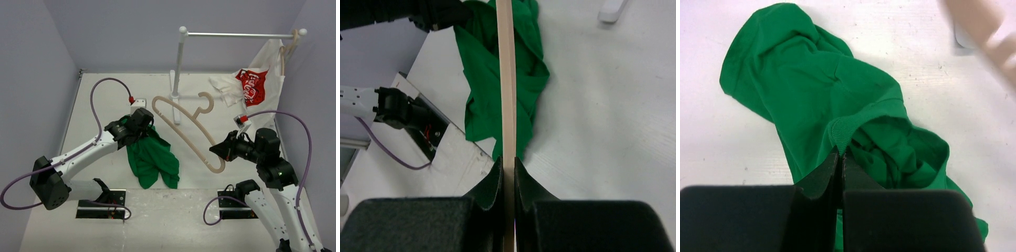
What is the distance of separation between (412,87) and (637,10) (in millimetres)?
647

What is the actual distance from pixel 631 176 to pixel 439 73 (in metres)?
0.568

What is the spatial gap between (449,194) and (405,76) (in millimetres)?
492

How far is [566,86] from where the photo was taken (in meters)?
0.392

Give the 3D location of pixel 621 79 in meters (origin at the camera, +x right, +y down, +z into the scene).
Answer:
(0.181, -0.082, 0.339)

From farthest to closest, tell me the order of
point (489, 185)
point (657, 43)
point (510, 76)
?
point (657, 43)
point (510, 76)
point (489, 185)

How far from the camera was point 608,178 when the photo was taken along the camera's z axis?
32.1 cm

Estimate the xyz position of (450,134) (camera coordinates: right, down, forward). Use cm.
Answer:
(-16.0, 1.3, 53.6)

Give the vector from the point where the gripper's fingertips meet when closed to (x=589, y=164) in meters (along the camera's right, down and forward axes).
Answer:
(0.129, 0.040, 0.191)

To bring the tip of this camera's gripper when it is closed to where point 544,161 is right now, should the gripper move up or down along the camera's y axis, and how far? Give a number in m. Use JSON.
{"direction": "down", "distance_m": 0.042}

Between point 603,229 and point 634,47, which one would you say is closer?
point 603,229

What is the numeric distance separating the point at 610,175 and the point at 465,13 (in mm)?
347

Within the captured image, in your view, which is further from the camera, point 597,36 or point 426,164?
point 426,164

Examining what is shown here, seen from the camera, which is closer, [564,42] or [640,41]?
[640,41]

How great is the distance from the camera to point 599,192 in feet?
1.064

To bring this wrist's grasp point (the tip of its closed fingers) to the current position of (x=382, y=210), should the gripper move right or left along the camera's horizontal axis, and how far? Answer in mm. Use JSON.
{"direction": "left", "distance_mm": 19}

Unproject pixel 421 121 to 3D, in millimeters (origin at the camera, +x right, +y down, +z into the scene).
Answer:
(-247, -21, 558)

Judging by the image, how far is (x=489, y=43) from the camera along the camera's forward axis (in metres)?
0.445

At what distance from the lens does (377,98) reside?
0.462 m

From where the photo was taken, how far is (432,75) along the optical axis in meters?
0.650

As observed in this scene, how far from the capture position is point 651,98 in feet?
1.019

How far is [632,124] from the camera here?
31.8cm

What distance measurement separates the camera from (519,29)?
0.404 meters

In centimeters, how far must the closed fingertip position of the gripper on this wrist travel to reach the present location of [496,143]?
29.4

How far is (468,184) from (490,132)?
12.7 centimetres

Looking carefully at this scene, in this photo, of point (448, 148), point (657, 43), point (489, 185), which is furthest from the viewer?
point (448, 148)

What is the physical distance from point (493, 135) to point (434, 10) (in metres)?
0.254
